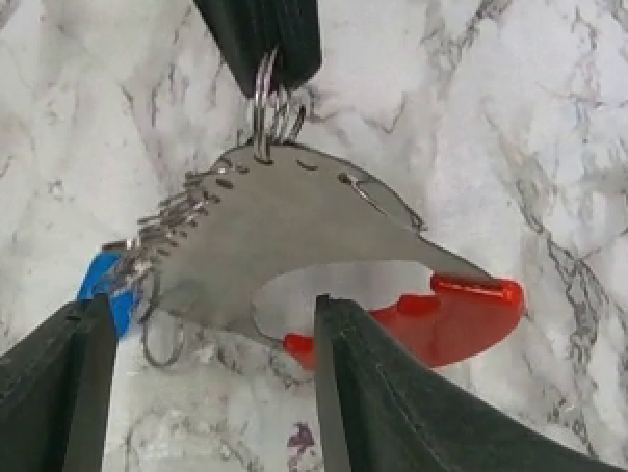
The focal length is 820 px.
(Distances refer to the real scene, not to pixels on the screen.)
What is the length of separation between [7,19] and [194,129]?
0.116 meters

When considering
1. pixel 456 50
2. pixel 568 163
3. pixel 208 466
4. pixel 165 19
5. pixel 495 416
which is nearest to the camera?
pixel 495 416

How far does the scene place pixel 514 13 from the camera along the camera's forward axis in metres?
0.325

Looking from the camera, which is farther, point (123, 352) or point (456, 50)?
point (456, 50)

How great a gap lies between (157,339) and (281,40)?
0.542ft

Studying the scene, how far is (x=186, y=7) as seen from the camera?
1.150 feet

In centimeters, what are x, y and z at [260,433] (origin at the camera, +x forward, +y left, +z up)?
(28.1, 1.9, -6.7)

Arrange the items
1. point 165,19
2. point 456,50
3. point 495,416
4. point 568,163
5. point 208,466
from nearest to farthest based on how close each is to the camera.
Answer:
point 495,416 → point 208,466 → point 568,163 → point 456,50 → point 165,19

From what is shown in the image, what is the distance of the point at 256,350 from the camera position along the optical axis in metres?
0.291

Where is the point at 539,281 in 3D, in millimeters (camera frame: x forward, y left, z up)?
(286, -76, -15)

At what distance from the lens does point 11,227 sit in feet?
1.065

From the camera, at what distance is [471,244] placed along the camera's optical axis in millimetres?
294

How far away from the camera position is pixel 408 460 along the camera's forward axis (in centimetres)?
7.8

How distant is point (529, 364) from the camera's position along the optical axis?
0.907 feet

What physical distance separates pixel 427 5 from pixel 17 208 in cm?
18.7

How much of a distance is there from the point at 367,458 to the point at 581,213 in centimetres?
21.3

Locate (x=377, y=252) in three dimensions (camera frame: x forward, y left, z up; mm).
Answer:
(190, -14, -4)

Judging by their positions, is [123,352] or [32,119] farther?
[32,119]

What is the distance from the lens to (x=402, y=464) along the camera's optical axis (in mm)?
79

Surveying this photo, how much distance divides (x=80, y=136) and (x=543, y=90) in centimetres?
18.6

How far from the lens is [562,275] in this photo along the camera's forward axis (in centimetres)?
28.5

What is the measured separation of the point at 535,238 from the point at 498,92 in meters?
0.060

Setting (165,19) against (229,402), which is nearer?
(229,402)
